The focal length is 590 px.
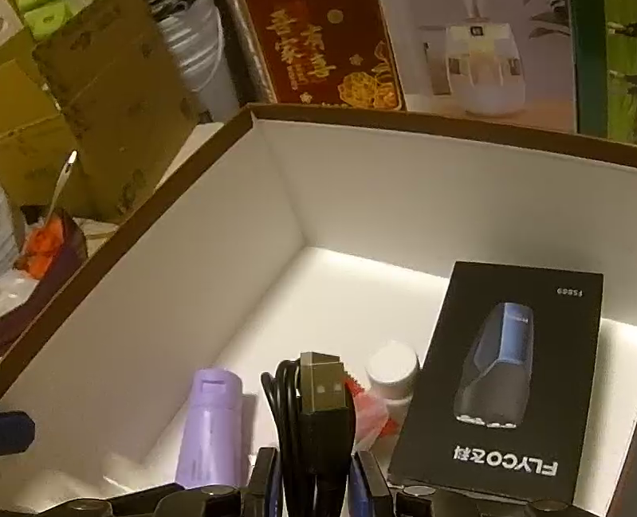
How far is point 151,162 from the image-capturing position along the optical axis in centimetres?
119.6

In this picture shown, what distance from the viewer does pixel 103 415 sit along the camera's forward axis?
0.290 meters

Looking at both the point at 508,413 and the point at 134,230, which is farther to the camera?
the point at 134,230

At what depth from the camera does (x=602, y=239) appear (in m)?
0.267

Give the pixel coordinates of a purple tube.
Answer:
(210, 432)

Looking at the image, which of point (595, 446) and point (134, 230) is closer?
point (595, 446)

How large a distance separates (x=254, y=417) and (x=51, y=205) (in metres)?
0.811

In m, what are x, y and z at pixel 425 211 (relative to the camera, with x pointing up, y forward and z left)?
(0.026, 0.325, -0.059)

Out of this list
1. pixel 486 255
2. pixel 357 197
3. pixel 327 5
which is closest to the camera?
pixel 486 255

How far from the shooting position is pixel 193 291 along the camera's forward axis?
0.333 metres

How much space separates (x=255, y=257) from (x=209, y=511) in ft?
0.943

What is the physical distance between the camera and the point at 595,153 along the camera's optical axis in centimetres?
24.1

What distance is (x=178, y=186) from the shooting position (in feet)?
1.014

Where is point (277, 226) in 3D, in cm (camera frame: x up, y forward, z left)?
(2.1, 38.4, 2.6)

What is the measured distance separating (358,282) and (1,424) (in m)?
0.228

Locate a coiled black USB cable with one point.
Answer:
(316, 409)

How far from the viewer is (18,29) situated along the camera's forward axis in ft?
3.922

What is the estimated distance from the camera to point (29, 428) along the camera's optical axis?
23.6cm

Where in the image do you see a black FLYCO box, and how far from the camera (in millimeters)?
[508, 385], 244 millimeters

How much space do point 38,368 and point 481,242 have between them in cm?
23.5
